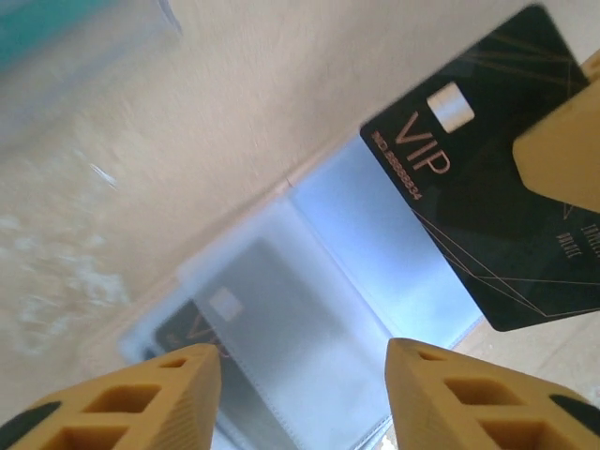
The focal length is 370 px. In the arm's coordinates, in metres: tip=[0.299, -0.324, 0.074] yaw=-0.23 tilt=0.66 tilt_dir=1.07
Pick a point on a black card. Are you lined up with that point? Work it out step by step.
Black card: pixel (469, 197)
Spot straight below the gripper: (272, 332)
Offset right in the image ~ 0.051 m
Offset up in the image ~ 0.044 m
Image right, in the arm's axes = (cos(yaw), sin(yaw)) = (cos(-0.23), sin(-0.23)) = (0.974, -0.228)
Image up, in the arm's axes = (-sin(yaw), cos(yaw)) = (0.228, 0.974)
Move = offset right * image right + offset up * image up = 0.051 * (0.974, -0.228) + 0.044 * (0.228, 0.974) = (0.060, 0.031) m
New position = tip + move = (0.299, -0.324) + (0.060, 0.031) = (0.359, -0.293) m
Distance to move = sqrt(0.060**2 + 0.031**2) = 0.068 m
Lined up (within 0.02 m)? 0.068 >= 0.02, so no
